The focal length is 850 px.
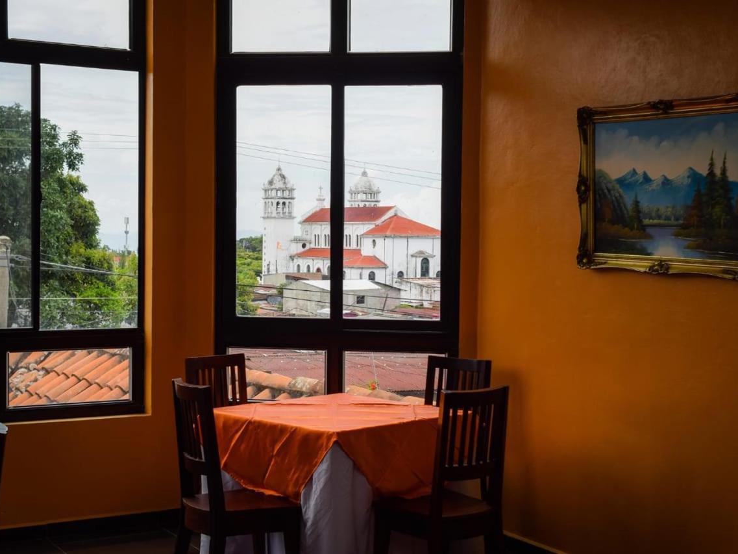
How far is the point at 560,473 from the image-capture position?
162 inches

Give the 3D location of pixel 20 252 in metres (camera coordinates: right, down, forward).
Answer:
(-1.82, -0.13, 4.45)

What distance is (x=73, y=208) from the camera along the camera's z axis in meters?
4.58

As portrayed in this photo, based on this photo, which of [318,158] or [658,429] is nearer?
[658,429]

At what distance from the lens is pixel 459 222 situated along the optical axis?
15.1ft

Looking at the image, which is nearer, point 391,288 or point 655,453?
point 655,453

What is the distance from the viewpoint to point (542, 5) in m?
4.19

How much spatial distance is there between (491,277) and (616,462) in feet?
3.76

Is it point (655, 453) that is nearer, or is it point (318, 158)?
point (655, 453)

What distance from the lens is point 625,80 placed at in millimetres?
3798

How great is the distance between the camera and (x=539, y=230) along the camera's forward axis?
4.21 m

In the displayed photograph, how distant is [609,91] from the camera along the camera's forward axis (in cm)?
386

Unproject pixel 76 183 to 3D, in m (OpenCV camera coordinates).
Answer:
(-1.58, -0.50, 4.59)

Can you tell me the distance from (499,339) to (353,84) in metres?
1.61

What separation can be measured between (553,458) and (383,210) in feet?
5.22

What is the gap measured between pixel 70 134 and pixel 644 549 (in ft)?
11.6

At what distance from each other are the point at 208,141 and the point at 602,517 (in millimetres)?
2834

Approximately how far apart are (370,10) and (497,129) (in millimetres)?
990

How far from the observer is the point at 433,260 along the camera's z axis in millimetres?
4664

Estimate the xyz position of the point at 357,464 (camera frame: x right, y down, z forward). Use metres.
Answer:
(-0.05, 0.72, 3.30)

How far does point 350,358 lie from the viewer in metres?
4.75
